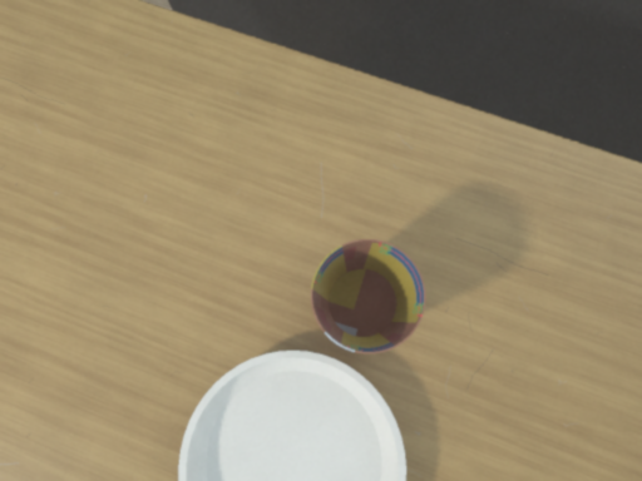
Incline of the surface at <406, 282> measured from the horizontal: 82°
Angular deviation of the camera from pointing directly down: 12°
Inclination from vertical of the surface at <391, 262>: 8°
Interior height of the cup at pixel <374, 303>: 60 mm
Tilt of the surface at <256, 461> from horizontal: 0°
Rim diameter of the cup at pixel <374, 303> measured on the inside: 64 mm
